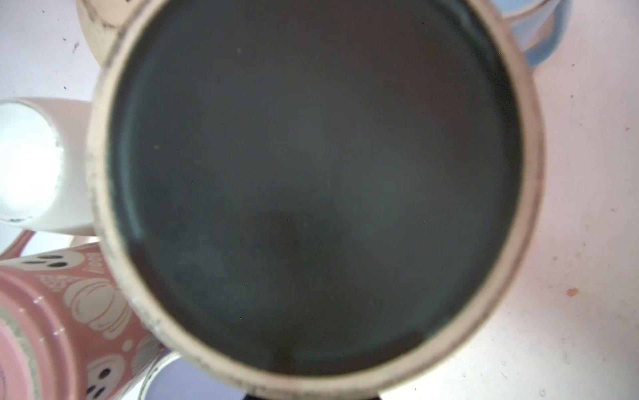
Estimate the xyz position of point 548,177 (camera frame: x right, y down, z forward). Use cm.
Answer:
(18.4, -1.5, 17.0)

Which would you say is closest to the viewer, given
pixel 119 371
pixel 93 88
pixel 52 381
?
pixel 52 381

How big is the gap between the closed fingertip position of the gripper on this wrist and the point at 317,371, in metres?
0.047

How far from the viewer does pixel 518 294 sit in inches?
6.82

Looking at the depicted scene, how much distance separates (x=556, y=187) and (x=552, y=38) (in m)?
0.104

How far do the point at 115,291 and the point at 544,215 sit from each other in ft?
0.938

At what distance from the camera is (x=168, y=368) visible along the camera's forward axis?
110 mm

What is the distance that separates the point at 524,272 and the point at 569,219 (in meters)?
0.049

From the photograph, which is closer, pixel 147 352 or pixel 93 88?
pixel 147 352

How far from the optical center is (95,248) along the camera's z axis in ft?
0.416

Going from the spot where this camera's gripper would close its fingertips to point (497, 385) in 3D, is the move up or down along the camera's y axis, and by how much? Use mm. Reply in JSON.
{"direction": "down", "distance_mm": 87}

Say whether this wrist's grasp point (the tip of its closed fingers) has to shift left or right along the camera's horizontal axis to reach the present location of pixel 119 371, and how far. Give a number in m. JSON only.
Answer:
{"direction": "left", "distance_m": 0.087}

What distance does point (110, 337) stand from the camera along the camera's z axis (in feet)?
0.335

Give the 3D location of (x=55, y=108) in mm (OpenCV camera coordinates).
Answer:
(-115, -39, 102)

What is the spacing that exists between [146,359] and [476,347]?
23.0cm

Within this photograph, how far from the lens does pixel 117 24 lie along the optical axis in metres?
0.106

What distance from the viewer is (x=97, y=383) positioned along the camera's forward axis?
0.095 meters

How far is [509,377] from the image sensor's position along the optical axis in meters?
0.174

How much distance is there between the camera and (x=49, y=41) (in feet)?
0.707

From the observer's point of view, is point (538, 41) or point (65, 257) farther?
point (538, 41)

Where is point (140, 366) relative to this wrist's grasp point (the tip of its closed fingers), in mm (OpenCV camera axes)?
(-88, 33, 25)

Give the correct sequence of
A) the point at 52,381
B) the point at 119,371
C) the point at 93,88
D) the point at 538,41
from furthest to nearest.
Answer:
the point at 93,88
the point at 538,41
the point at 119,371
the point at 52,381

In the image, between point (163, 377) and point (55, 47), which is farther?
point (55, 47)

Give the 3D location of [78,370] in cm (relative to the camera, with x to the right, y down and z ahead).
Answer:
(-9.1, 6.4, 8.9)

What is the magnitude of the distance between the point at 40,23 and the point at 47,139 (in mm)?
232

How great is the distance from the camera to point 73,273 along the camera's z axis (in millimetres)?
104

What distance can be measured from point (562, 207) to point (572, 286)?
56mm
